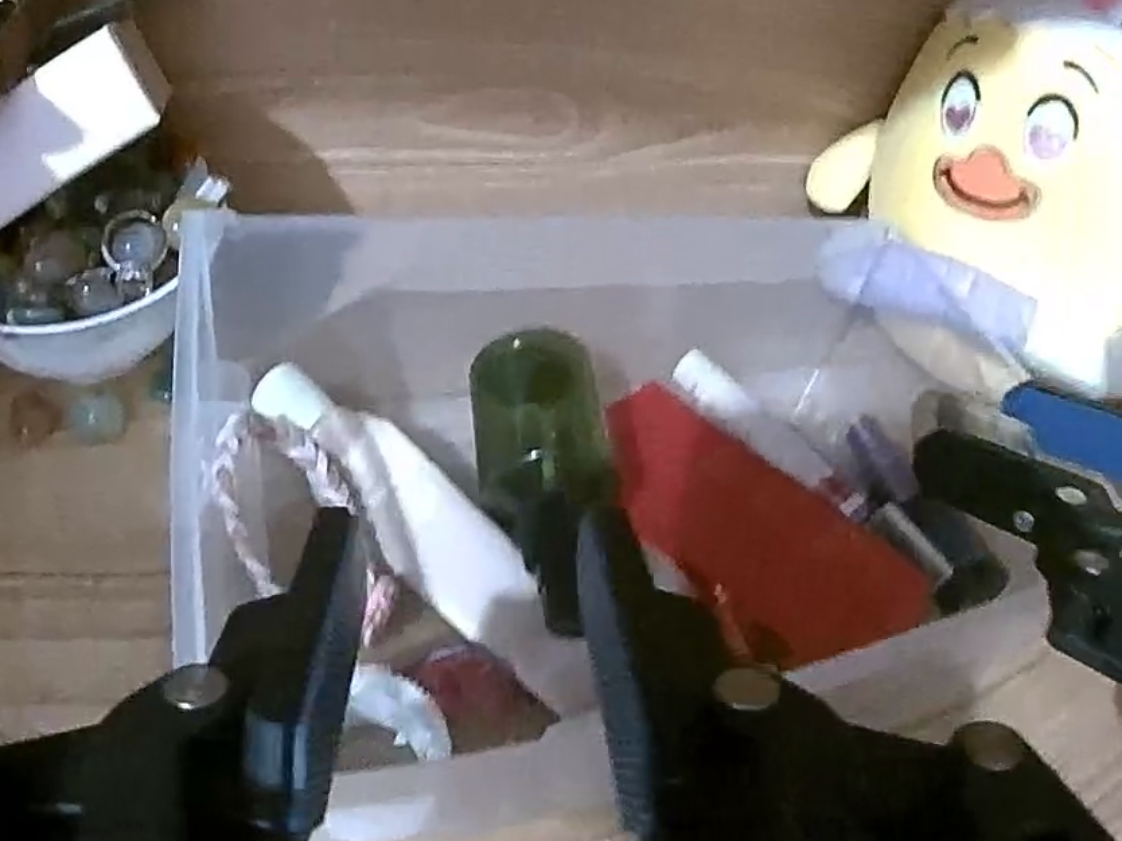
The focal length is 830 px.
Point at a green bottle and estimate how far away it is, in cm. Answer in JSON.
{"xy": [542, 447], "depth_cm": 23.1}
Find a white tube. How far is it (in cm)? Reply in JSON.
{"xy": [437, 537], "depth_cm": 22.7}
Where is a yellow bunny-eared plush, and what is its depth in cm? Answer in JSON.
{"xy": [1035, 155], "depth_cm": 26.3}
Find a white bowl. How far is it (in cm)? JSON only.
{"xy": [93, 349], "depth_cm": 23.1}
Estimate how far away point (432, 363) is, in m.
0.28
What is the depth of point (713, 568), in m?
0.23
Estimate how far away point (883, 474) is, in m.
0.27
